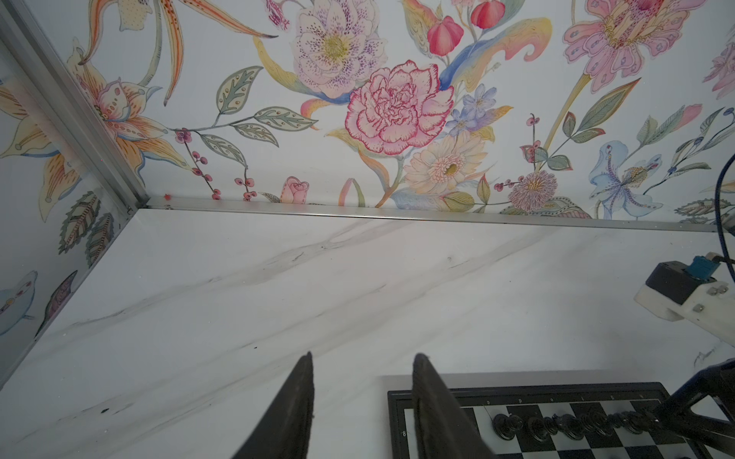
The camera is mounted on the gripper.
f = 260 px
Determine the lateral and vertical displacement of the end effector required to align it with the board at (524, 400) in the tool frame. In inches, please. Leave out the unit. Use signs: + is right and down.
(6.7, 7.4)
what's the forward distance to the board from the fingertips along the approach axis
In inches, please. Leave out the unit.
3.9
